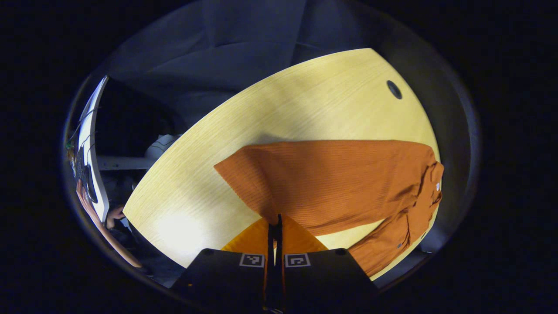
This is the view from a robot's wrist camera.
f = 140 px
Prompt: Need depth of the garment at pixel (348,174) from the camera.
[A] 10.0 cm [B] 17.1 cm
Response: [B] 17.1 cm

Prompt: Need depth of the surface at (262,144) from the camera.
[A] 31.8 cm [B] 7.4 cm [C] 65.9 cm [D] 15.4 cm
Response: [D] 15.4 cm

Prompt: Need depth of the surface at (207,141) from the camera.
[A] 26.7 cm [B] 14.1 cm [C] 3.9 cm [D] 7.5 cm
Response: [B] 14.1 cm

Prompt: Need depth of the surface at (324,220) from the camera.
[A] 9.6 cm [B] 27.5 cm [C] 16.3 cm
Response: [C] 16.3 cm

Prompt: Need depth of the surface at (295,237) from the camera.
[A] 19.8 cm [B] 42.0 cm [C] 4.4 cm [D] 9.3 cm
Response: [D] 9.3 cm

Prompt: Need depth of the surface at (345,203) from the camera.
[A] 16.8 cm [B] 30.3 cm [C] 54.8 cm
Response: [A] 16.8 cm

